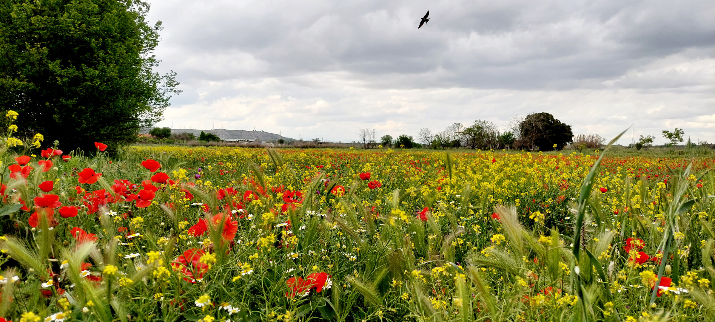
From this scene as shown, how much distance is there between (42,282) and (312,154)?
30.4 ft

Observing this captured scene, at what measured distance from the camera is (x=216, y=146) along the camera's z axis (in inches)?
1254

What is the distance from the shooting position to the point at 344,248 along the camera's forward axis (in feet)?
6.90

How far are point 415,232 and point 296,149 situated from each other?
70.6ft

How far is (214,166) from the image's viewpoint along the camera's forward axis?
6297mm

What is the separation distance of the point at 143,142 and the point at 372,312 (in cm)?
4599

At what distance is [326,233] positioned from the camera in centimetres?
199

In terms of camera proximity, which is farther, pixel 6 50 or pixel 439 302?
pixel 6 50

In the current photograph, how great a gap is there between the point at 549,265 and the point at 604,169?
6591mm

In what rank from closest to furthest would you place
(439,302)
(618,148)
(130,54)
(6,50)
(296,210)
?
(439,302) < (296,210) < (6,50) < (130,54) < (618,148)

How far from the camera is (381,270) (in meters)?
1.63

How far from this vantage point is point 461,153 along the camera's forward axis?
47.1 ft

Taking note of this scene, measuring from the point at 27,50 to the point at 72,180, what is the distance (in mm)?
12553

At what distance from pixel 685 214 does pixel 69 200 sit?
15.1 ft

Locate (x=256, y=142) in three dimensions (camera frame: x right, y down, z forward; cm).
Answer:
(-1102, -204, 4012)

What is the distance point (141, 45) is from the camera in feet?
52.5

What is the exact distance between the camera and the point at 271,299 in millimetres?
1356

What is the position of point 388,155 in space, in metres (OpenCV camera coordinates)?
(0.79, -0.15, 9.42)

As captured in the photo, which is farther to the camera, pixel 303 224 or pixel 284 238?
pixel 303 224

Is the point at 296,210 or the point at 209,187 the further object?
the point at 209,187

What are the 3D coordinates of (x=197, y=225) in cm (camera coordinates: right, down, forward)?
(-76, 31, 175)

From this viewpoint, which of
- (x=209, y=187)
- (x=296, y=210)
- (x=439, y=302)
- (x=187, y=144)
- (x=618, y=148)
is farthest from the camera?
(x=187, y=144)

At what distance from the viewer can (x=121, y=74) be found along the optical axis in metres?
13.5
